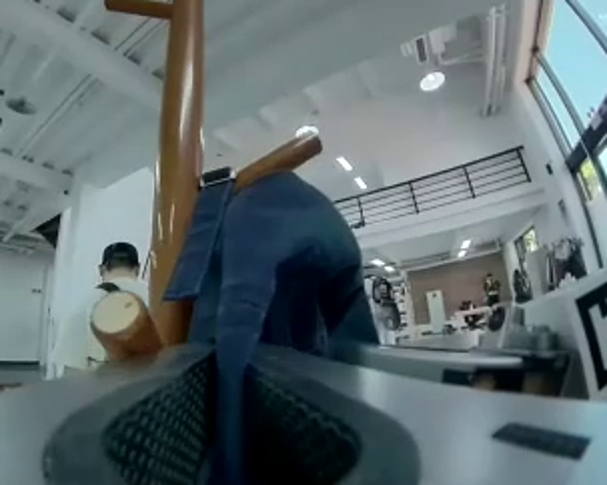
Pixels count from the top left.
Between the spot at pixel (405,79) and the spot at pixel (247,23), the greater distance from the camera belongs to the spot at pixel (405,79).
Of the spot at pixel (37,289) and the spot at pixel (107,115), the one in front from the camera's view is the spot at pixel (107,115).
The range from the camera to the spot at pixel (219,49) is 1.6 meters.
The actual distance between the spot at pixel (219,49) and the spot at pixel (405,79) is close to 6.2 meters.
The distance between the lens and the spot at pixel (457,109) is 7.3 meters.
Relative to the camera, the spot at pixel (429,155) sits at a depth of 7.6 meters.
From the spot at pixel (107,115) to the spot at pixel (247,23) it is 1.4 meters.
